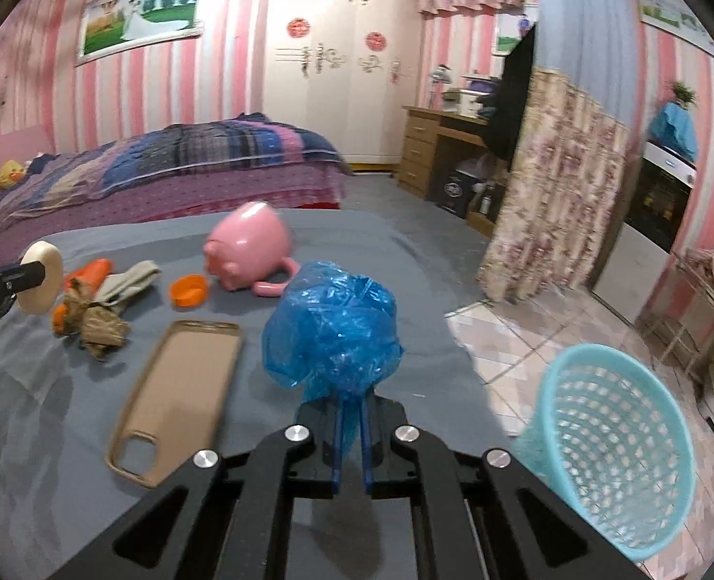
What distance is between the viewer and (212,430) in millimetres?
159

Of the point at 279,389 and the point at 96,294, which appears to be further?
the point at 96,294

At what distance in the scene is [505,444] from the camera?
0.574 feet

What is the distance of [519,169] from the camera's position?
33.37 inches

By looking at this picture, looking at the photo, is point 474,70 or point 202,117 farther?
point 202,117

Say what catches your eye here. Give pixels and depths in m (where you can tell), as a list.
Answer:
- crumpled blue bag (334,329): 0.101 m
- teal basket (613,444)

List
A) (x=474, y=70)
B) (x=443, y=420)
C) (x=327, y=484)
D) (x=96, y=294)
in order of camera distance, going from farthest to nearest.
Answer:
(x=474, y=70), (x=96, y=294), (x=443, y=420), (x=327, y=484)

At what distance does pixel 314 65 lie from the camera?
1984mm

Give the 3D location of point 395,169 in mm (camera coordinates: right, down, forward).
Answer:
(413, -1270, 2925)

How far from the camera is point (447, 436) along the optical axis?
0.580 ft

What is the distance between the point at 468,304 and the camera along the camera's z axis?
3.774ft

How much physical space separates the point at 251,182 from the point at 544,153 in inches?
42.30

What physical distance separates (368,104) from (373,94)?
0.125m

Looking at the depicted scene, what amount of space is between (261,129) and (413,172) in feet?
4.719

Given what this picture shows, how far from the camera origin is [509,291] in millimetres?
1110

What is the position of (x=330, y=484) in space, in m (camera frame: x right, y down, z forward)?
(-0.006, 0.046, 0.059)

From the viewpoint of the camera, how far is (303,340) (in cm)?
10.7

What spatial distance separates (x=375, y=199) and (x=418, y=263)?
1.884m
